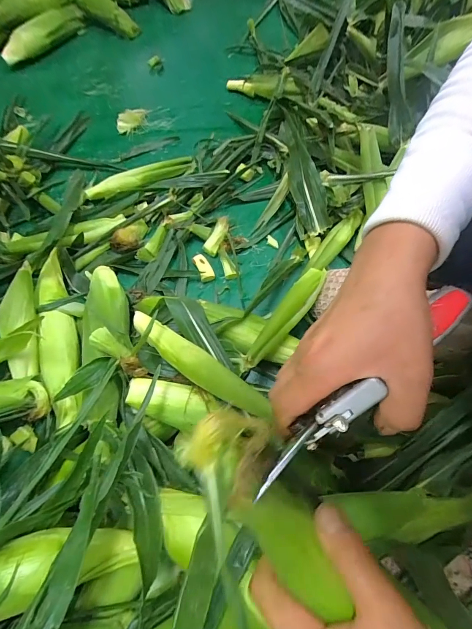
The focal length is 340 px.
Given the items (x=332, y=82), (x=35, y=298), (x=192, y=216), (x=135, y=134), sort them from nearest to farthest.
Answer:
(x=35, y=298) → (x=192, y=216) → (x=332, y=82) → (x=135, y=134)

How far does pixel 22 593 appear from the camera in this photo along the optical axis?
0.298 m

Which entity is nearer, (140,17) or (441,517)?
(441,517)

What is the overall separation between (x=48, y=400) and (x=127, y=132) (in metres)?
0.573

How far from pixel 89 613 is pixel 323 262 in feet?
1.623

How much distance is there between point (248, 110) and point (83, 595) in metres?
0.845

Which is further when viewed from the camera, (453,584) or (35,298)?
(35,298)

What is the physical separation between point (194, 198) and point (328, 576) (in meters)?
0.542

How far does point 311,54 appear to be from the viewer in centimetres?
70.3

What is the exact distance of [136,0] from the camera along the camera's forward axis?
1.007 metres

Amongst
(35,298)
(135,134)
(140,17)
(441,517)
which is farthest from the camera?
(140,17)

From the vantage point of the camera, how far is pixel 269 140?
63.1cm

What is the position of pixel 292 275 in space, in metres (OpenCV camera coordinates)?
(0.089, -0.062, 0.532)

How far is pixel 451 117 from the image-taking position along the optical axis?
22.6 centimetres

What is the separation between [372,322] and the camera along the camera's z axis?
0.191 m

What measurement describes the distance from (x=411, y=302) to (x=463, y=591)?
0.332m

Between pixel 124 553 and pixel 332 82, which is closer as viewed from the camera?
pixel 124 553

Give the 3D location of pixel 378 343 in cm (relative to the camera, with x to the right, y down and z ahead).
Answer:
(7.9, 1.6, 18.7)

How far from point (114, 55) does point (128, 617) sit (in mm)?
1289

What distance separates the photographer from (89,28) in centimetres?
95.2

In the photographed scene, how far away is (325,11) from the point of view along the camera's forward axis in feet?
2.027

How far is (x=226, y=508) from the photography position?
0.182m

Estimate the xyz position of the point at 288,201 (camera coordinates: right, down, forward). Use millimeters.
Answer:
(92, -198, 592)
